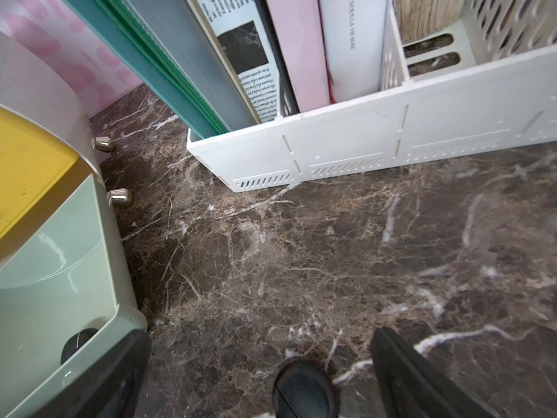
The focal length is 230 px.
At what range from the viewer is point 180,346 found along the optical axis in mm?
231

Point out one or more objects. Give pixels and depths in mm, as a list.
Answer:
- black case (305, 389): 174 mm

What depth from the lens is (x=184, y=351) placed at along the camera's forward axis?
0.228 metres

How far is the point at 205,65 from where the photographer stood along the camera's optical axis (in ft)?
0.565

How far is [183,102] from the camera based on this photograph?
16.4cm

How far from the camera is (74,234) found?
0.903ft

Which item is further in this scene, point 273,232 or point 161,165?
point 161,165

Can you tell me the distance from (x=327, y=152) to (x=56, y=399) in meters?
0.197

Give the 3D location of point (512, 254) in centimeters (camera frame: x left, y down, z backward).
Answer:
(-16.4, 3.0, -18.1)

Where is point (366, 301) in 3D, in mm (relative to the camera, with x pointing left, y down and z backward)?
(-70, 70, -198)

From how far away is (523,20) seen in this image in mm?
171

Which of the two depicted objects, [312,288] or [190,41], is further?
[312,288]

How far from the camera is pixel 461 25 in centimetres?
24.1

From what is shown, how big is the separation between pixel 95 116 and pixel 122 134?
4.66 inches

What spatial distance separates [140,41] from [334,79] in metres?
0.157

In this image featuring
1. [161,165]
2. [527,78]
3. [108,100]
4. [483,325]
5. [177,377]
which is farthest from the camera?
[108,100]

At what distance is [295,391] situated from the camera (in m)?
0.175

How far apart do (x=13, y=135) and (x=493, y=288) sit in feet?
1.307
